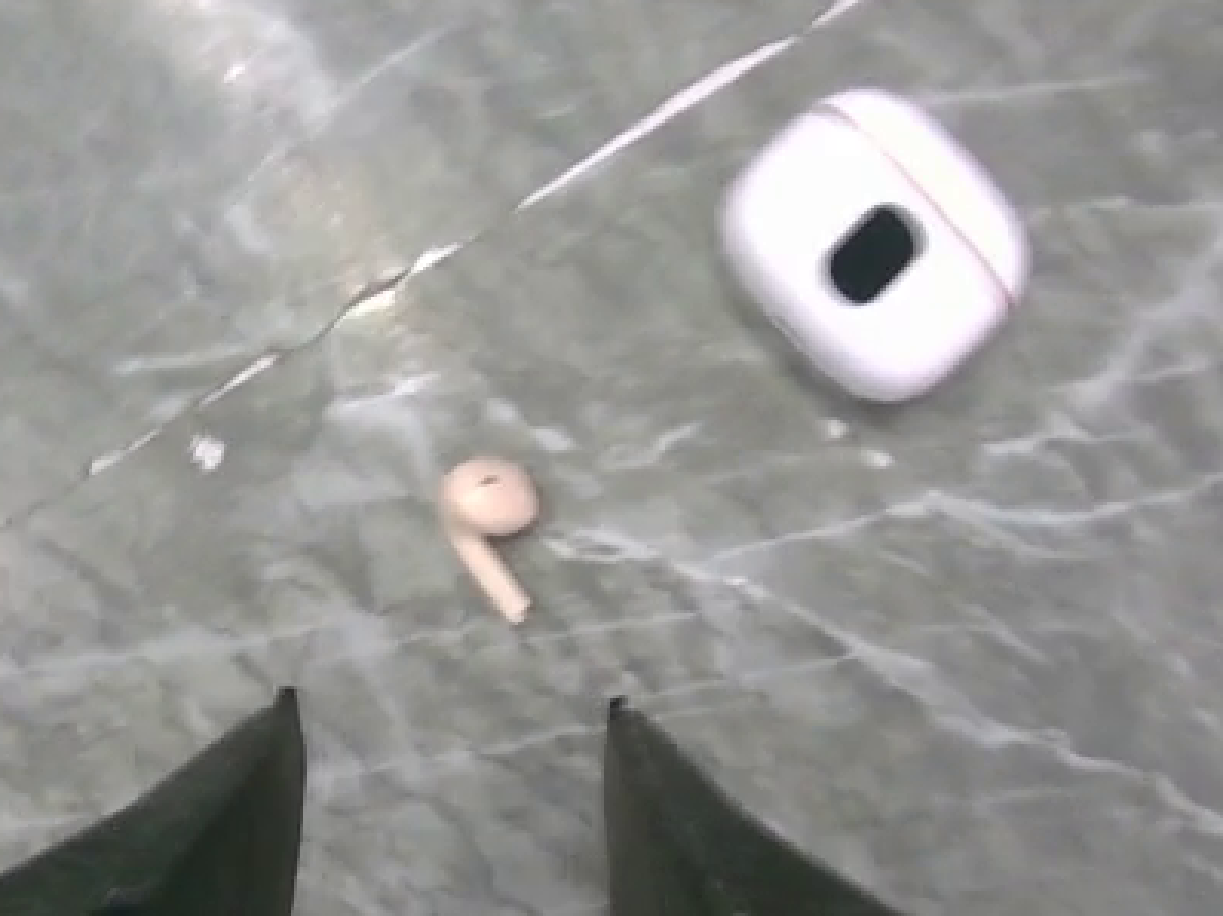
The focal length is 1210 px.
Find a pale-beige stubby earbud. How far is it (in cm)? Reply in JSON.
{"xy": [485, 491], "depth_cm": 22.2}
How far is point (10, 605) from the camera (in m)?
0.226
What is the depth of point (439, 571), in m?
0.232
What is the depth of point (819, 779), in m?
0.239
